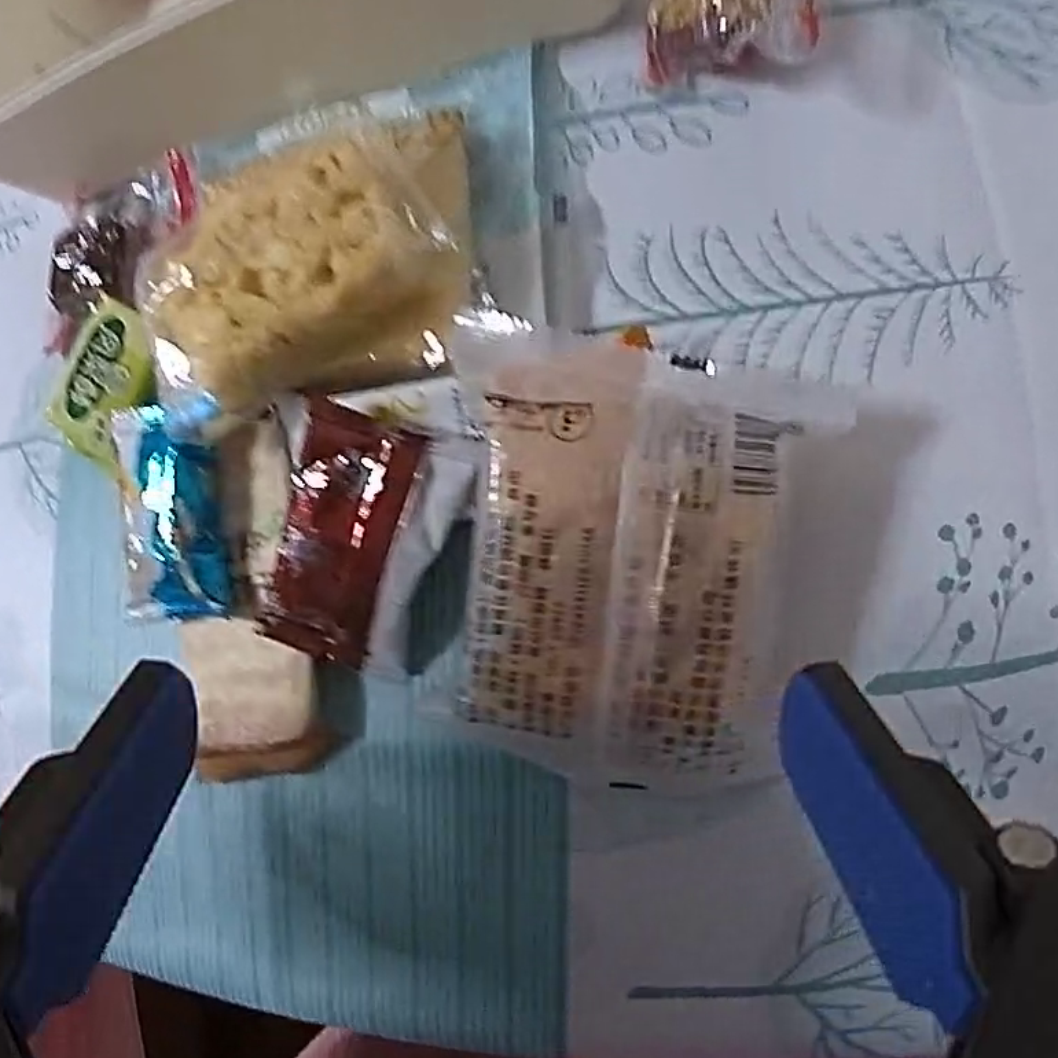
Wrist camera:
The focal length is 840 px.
In the photo, does the blue packet near x=168, y=470 lie right or left of the dark red packet near x=344, y=509?

left

Can you confirm whether the dark red packet near x=344, y=509 is narrower than 0.8 in?

no

